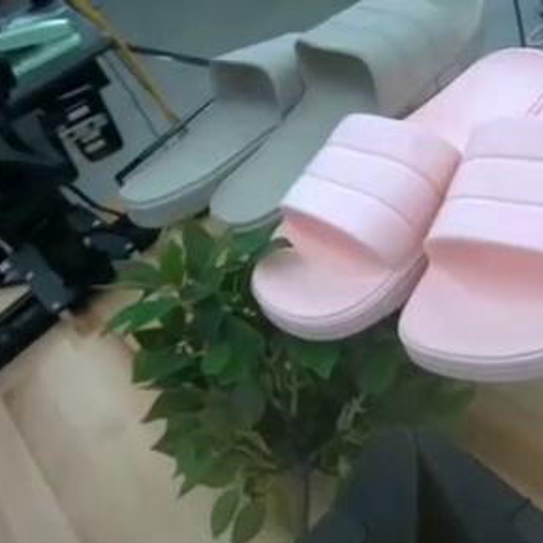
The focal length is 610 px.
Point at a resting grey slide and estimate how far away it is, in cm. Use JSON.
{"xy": [168, 188], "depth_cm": 44.8}
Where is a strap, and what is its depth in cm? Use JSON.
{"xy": [369, 190], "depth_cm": 32.1}
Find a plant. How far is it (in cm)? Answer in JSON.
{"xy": [273, 404], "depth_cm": 35.7}
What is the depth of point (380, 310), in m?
0.320
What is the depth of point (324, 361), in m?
0.322
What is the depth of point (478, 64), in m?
0.408
